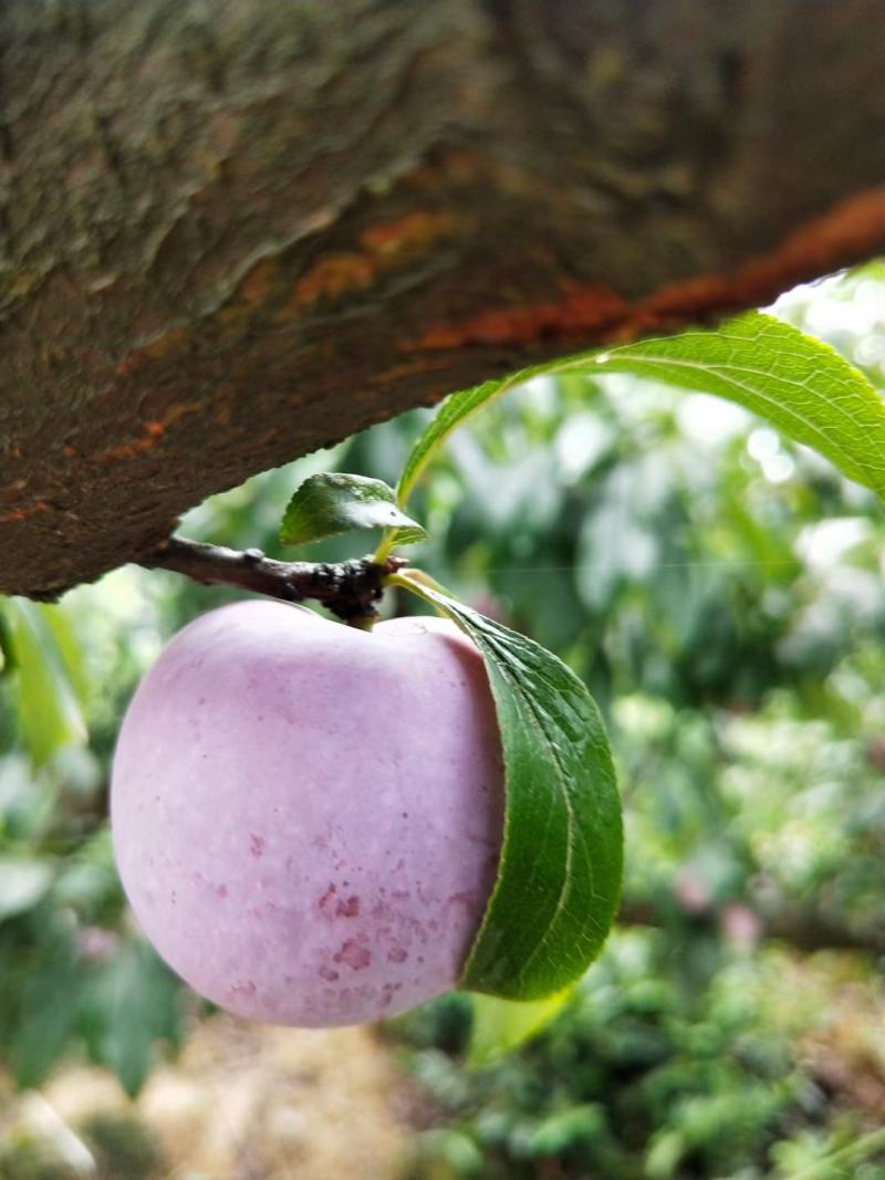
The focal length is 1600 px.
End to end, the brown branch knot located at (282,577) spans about 1.2 inches.
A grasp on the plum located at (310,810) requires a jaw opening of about 1.9 inches.
